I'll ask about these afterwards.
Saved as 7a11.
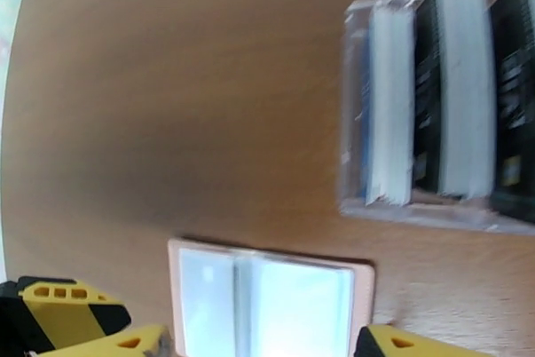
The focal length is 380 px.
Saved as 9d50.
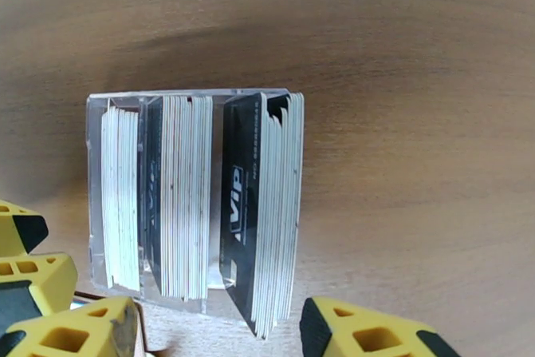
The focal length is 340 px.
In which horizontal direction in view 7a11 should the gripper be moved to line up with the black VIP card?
Right.

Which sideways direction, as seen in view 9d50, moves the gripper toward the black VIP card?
Left.

